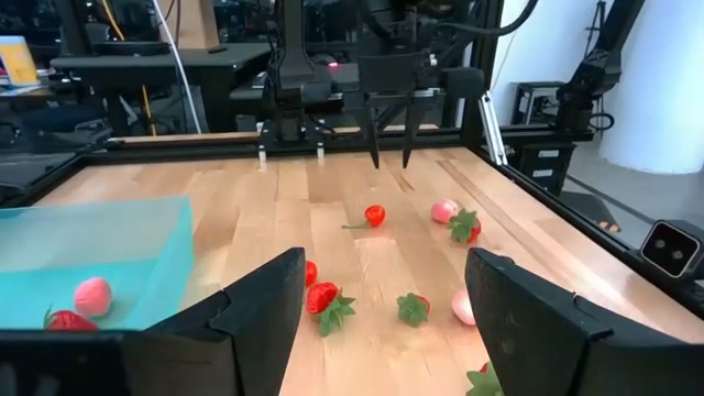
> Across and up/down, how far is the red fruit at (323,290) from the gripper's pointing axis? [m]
Left 0.037 m and down 0.116 m
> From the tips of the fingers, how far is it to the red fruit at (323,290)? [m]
0.199 m
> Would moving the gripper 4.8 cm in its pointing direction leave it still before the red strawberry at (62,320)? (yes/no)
Yes
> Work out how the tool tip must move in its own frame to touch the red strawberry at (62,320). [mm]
Left 230 mm, down 118 mm and forward 120 mm
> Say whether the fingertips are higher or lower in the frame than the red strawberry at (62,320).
Higher
